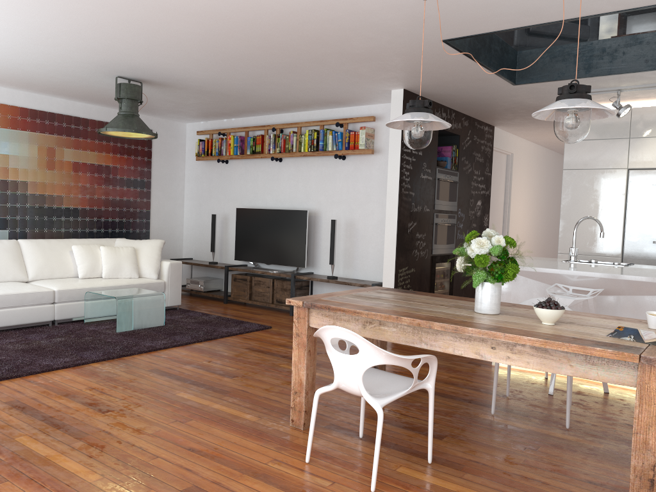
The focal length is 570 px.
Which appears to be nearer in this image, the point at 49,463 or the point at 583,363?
the point at 583,363

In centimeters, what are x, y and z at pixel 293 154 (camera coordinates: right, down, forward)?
(-42, -114, 703)

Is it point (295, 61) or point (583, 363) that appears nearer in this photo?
point (583, 363)

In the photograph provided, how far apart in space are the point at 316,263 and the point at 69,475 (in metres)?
4.68

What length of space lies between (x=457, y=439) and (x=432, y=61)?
9.81ft

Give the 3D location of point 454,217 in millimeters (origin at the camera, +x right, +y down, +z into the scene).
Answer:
(1508, -340, 6771)

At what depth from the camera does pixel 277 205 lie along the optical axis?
24.3ft

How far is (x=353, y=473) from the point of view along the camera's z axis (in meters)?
2.69

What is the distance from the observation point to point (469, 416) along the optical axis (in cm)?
353

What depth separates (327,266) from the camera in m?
6.94

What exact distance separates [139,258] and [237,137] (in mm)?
2132

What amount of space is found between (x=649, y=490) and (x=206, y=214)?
6.91 meters

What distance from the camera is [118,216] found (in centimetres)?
766

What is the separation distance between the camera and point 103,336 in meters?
5.24

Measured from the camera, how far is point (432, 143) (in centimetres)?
621

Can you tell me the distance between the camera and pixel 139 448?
2.86 meters

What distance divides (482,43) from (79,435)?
401 cm

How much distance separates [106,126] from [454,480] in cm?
460

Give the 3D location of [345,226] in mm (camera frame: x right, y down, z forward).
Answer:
(210, -233, 6766)

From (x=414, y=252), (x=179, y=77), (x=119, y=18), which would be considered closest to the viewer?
(x=119, y=18)

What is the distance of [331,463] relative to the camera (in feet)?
9.13

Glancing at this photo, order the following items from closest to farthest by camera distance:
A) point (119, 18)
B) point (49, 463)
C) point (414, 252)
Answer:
point (49, 463) → point (119, 18) → point (414, 252)

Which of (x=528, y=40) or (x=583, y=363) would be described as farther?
(x=528, y=40)
